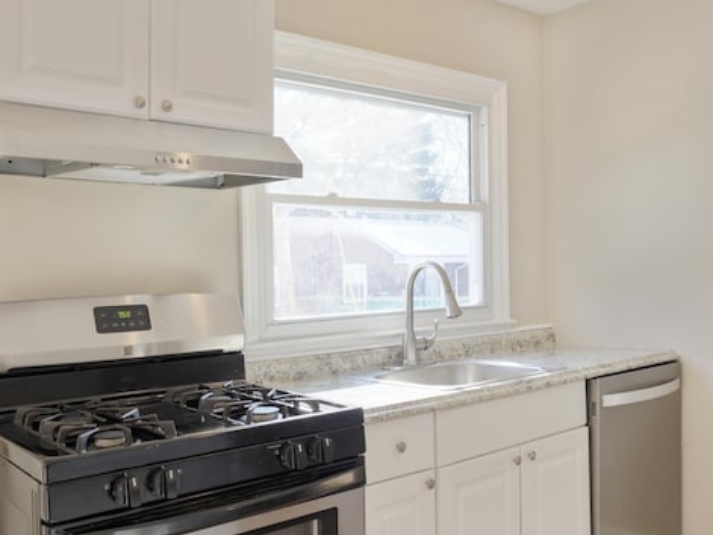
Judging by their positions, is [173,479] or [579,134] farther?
[579,134]

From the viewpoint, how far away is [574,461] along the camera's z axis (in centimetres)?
262

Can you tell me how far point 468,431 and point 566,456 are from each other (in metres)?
0.53

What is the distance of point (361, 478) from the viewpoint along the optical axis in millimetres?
1887

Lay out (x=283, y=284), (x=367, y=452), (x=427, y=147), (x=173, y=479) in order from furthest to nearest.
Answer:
(x=427, y=147)
(x=283, y=284)
(x=367, y=452)
(x=173, y=479)

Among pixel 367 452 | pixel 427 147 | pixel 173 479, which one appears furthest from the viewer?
pixel 427 147

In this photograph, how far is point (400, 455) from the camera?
6.84ft

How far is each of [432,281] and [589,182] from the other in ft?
2.87

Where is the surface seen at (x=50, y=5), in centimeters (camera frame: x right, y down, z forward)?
(-68, -59, 173)

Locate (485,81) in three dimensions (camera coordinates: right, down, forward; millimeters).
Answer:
(553, -800, 3228)

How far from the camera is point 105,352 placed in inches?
79.5

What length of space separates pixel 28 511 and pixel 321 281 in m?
1.44

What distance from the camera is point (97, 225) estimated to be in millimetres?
2144

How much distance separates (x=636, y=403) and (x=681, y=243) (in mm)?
700

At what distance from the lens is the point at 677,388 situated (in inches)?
117

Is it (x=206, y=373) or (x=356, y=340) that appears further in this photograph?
(x=356, y=340)

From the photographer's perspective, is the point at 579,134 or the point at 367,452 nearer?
the point at 367,452

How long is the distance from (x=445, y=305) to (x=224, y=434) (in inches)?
56.8

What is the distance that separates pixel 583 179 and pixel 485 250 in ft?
1.84

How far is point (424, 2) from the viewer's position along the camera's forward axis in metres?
3.02

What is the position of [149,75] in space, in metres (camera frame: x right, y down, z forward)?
(-0.51, -0.47, 1.87)

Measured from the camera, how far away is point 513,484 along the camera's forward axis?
241 cm

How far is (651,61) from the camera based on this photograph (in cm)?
309
